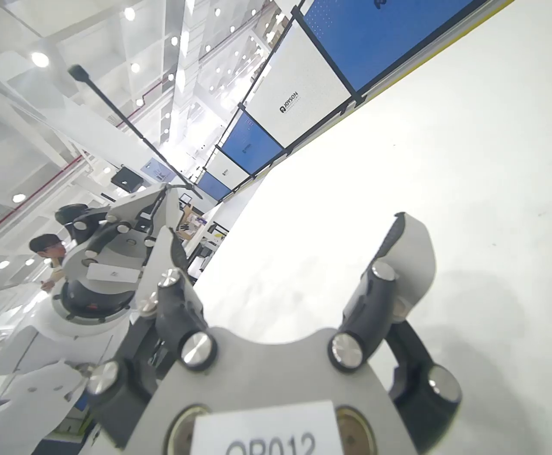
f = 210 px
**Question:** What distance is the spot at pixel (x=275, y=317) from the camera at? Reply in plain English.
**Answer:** The camera is separated from the spot at pixel (x=275, y=317) by 24.8 cm.

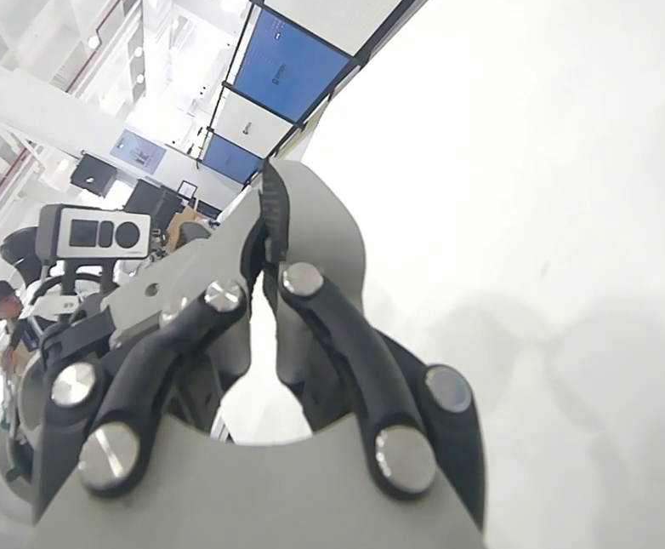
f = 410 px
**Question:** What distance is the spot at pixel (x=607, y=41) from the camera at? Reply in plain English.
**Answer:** The camera is separated from the spot at pixel (x=607, y=41) by 20.6 cm.

